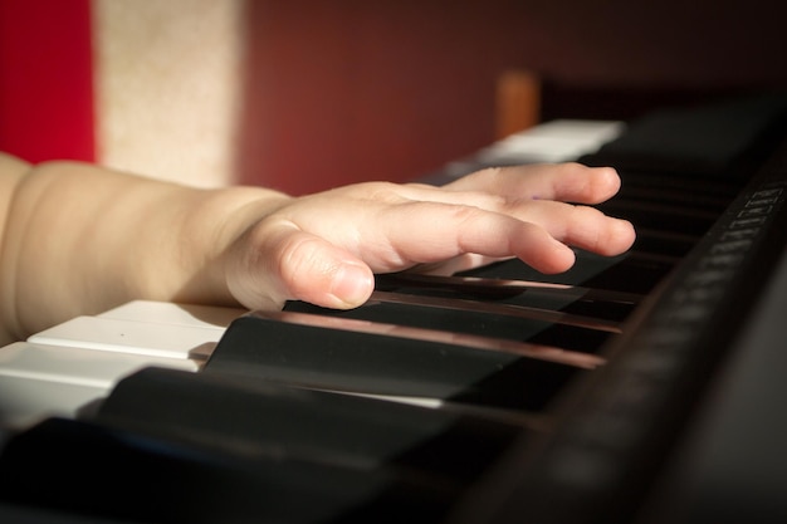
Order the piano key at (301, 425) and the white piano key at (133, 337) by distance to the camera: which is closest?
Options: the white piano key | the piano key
the piano key
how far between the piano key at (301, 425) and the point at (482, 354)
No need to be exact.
5 cm
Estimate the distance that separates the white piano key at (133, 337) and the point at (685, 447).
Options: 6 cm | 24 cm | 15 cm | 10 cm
15 cm
